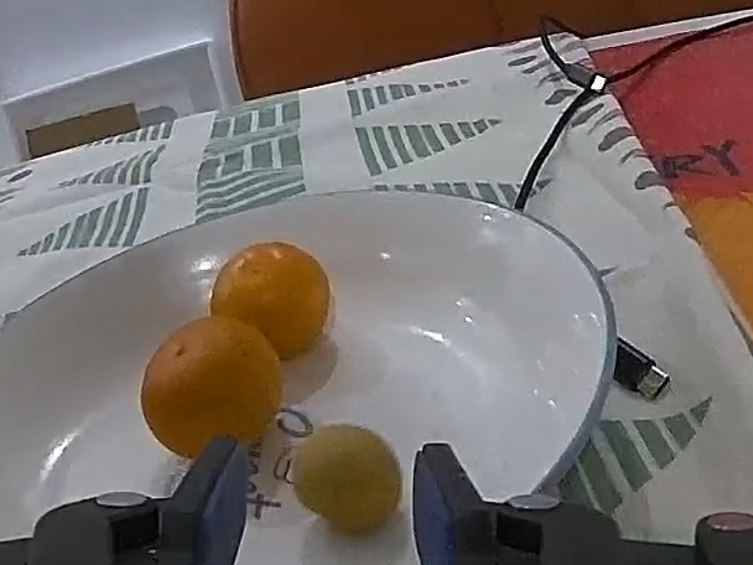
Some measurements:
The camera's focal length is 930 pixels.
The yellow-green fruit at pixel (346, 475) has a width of 2.8 centimetres.
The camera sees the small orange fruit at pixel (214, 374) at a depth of 25.1 centimetres.
